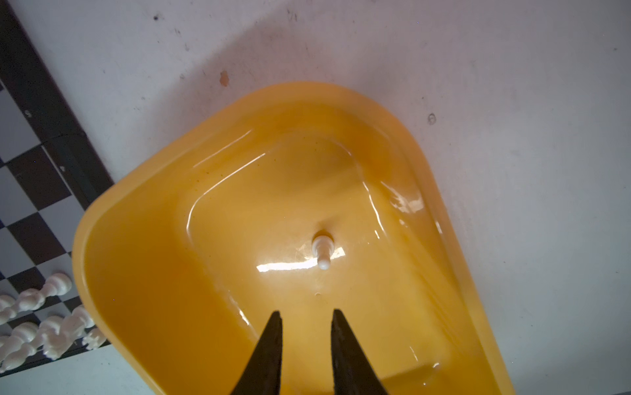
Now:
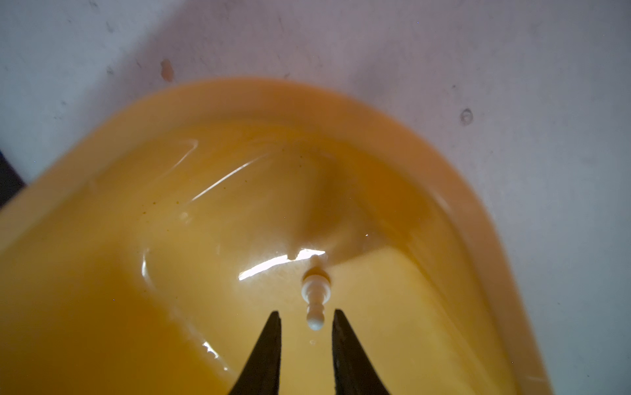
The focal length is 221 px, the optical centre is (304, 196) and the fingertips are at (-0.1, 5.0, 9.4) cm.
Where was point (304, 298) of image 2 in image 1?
[314, 252]
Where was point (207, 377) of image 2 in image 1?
[229, 325]
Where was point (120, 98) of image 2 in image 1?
[187, 96]
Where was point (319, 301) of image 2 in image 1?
[325, 253]
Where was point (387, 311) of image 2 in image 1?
[377, 265]
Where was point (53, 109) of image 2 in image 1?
[134, 102]
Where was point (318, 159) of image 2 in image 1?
[329, 144]
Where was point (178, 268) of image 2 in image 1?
[214, 230]
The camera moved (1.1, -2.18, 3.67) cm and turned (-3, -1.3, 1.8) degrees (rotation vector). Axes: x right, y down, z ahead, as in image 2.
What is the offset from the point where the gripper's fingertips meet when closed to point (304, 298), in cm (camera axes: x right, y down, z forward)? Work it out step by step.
In image 1: (314, 252)
Lens distortion: small
Corrected for the turn = (314, 252) rotated by (3, 1.3, -1.8) degrees = (320, 239)
Disparity in y = 239 − 298 = -59 px
Pixels from centre = 239 − 196 = 43 px
Depth = (focal length × move down − pixels from centre × move ahead) ÷ disparity = (221 × (-2.18) − 43 × 3.67) ÷ (-59) = (-481.78 − 157.81) ÷ (-59) = -639.59 ÷ (-59) = 10.8 cm
Right of the camera ≈ 0.0 cm
Down from the camera ≈ 4.7 cm
Offset = (right, down, depth) − fingertips = (0.0, 4.7, 10.8) − (-0.1, 5.0, 9.4) = (0.1, -0.3, 1.4) cm
Between the fingers? maybe
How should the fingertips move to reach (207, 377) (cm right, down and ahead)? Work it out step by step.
In image 1: (229, 325)
Lens distortion: small
Corrected for the turn = (229, 325) rotated by (3, 1.3, -1.8) degrees = (240, 311)
Disparity in y = 311 − 377 = -66 px
Pixels from centre = 311 − 196 = 115 px
Depth = (focal length × move down − pixels from centre × move ahead) ÷ disparity = (221 × (-2.18) − 115 × 3.67) ÷ (-66) = (-481.78 − 422.05) ÷ (-66) = -903.83 ÷ (-66) = 13.7 cm
Right of the camera ≈ -6.0 cm
Down from the camera ≈ 10.5 cm
Offset = (right, down, depth) − fingertips = (-6.0, 10.5, 13.7) − (-0.1, 5.0, 9.4) = (-5.9, 5.5, 4.3) cm
Between the fingers? no
